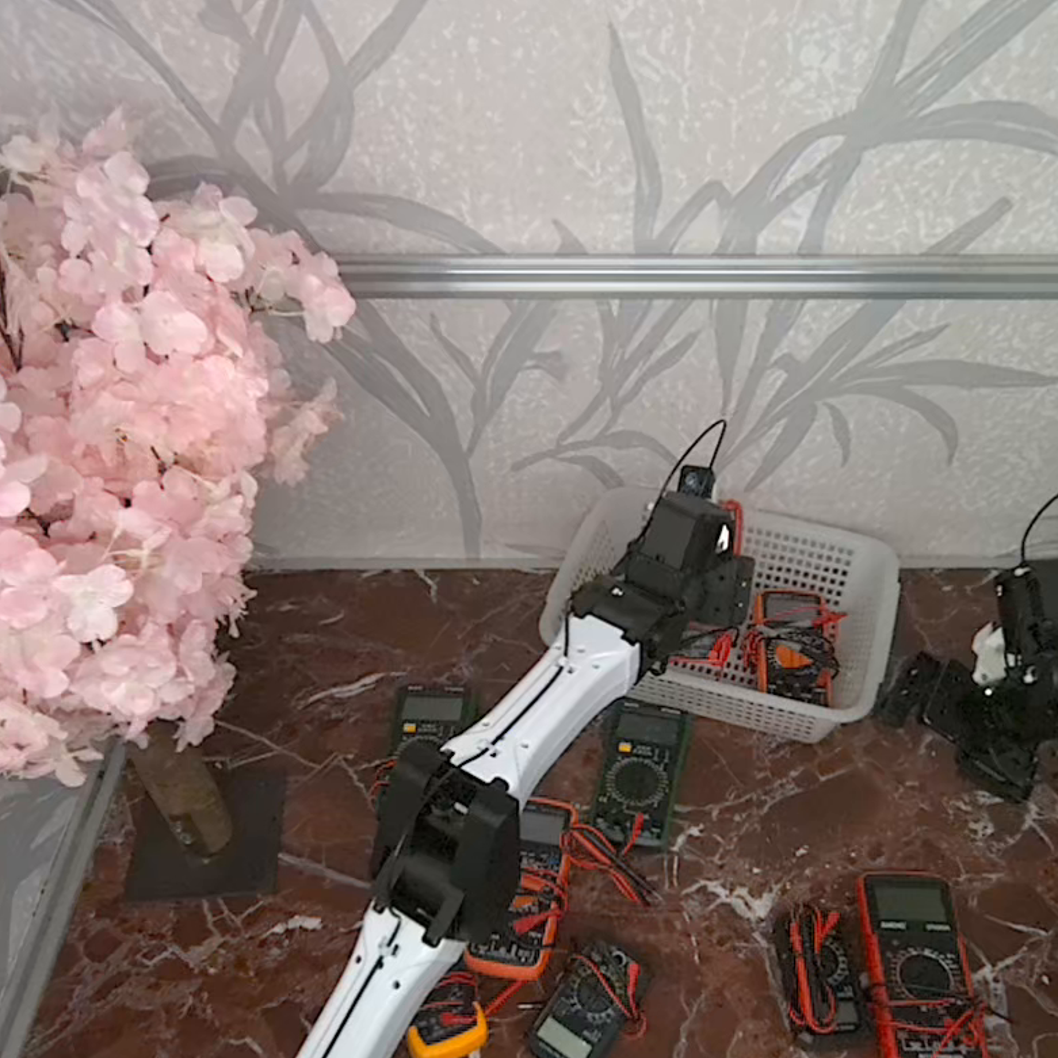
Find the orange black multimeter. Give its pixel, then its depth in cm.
(791, 649), 107.8 cm
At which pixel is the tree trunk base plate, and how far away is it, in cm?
(247, 864), 96.5 cm
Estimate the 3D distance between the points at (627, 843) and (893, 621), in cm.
36.6
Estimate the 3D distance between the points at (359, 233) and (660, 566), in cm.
44.4
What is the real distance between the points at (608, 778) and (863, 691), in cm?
26.8
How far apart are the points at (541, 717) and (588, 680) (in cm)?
5.2
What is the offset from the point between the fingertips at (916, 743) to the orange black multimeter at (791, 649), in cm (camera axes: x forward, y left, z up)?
17.2, 7.9, 8.6
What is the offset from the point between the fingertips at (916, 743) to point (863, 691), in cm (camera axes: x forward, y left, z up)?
8.2, 2.6, 4.4
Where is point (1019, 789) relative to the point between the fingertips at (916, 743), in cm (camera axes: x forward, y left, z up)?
-7.5, -6.2, -3.2
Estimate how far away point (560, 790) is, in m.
1.036
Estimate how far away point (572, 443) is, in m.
1.145
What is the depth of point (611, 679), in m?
0.770
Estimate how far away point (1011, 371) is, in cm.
107.1
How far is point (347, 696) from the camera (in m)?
1.108
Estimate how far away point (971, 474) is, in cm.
118.5
